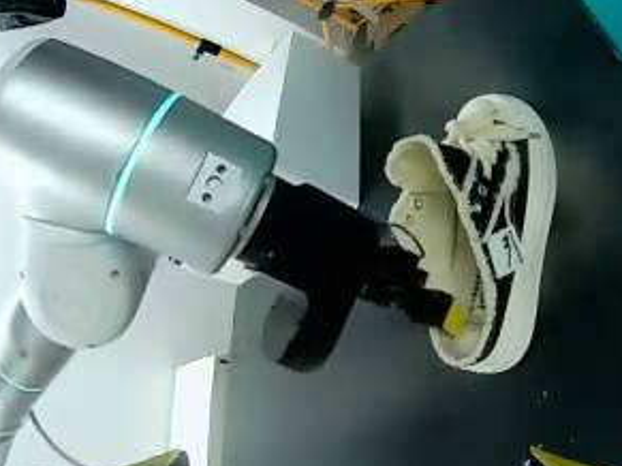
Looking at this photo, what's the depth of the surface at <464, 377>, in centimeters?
37.1
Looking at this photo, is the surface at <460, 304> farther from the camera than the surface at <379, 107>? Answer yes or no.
no
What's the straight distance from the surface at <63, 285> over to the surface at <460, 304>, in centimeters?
30.3
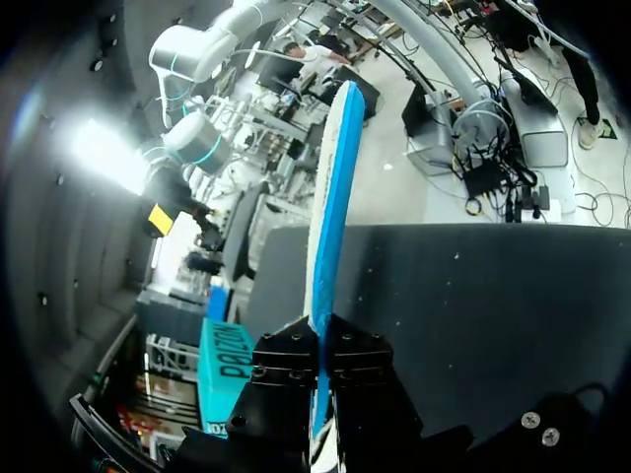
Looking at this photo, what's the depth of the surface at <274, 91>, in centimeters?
179.4
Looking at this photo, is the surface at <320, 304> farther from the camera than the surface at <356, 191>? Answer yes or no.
no
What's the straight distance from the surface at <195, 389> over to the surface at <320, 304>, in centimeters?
393.4
